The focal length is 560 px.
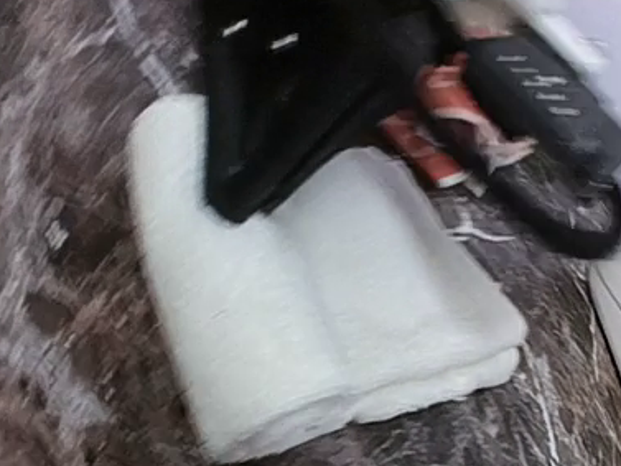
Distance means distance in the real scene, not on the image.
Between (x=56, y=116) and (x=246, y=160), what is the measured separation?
8.7 centimetres

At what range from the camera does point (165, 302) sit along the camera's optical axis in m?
0.17

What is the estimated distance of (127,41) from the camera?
25.7 cm

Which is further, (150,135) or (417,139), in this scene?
(417,139)

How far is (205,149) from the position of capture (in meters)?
0.19

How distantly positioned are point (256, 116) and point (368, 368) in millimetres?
95

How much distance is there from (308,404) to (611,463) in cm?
23.2

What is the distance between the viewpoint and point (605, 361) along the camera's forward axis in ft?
1.09

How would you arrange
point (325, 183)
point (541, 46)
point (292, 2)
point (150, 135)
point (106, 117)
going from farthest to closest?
point (325, 183) > point (106, 117) > point (150, 135) > point (292, 2) > point (541, 46)

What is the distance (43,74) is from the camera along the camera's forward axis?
0.708 ft

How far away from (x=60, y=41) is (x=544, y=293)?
30.6cm

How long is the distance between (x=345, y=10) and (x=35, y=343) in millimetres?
131

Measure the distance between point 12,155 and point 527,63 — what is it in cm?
17.3

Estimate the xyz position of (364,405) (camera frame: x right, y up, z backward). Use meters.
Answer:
(0.019, -0.060, -0.189)

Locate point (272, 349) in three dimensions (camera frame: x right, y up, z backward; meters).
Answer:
(-0.011, -0.032, -0.153)

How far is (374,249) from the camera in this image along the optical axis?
23.7cm

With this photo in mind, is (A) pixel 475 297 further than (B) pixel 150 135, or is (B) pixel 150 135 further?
(A) pixel 475 297

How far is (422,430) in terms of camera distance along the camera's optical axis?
0.21 metres

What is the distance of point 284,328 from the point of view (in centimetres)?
15.9

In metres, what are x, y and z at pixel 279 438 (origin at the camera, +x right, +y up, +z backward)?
(-0.010, -0.061, -0.159)

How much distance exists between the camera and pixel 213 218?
0.18 meters

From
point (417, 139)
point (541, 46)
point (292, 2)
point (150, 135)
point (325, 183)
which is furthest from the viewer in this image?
point (417, 139)
